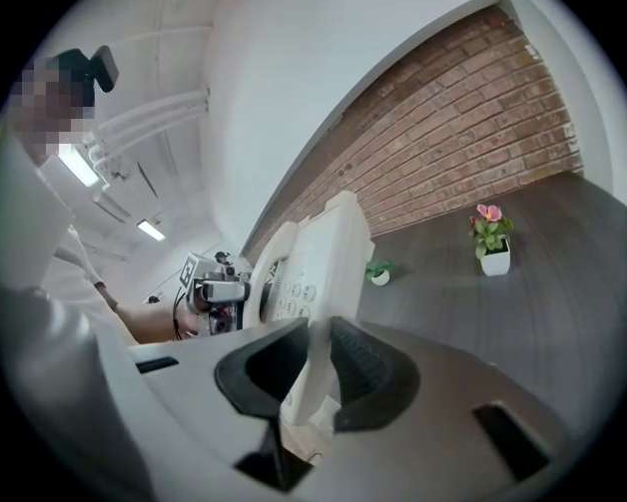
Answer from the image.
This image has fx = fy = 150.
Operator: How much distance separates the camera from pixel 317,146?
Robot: 80.4 centimeters.
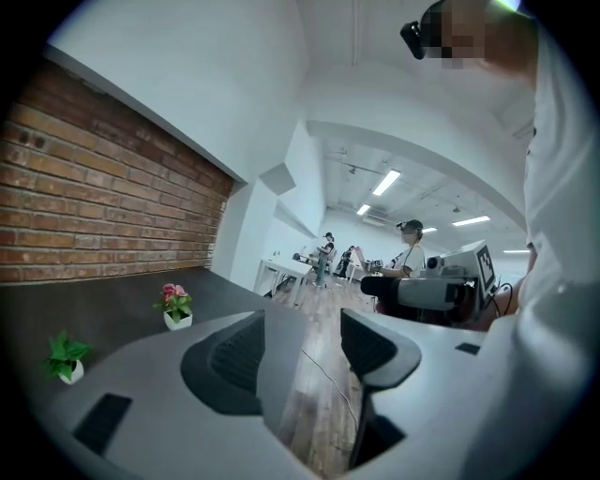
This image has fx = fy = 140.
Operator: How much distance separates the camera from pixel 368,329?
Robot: 6.1 centimeters.
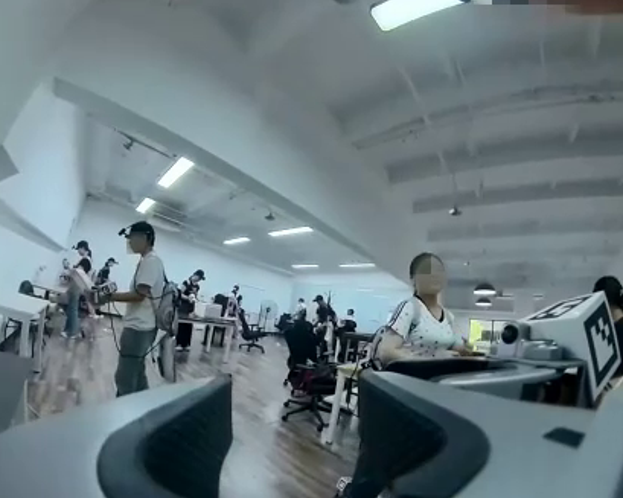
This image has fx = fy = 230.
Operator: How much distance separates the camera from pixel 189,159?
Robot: 151.0 centimeters.
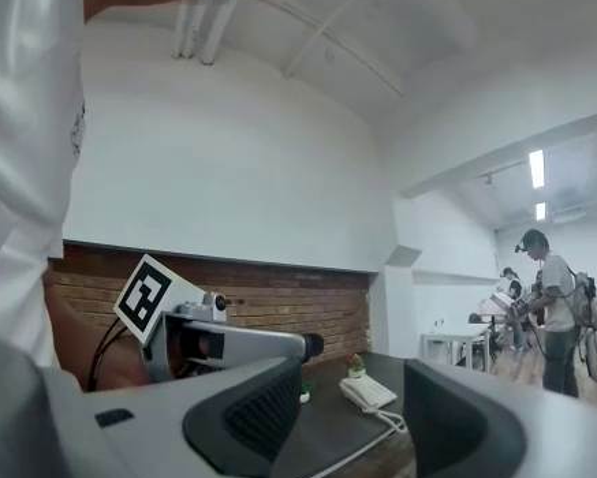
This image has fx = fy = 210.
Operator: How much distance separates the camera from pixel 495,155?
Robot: 97.8 centimeters.
